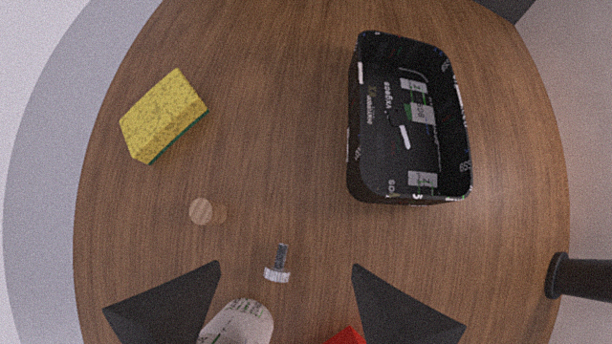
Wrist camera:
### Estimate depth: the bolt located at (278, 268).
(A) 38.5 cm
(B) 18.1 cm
B

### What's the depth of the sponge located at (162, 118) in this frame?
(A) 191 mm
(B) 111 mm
A

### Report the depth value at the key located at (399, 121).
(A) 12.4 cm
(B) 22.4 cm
B

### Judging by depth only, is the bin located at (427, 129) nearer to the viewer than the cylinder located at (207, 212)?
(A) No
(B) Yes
A

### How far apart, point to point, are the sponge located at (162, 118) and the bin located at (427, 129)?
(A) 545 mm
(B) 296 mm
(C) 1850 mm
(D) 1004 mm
B

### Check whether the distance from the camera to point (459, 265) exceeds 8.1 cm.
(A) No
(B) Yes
B

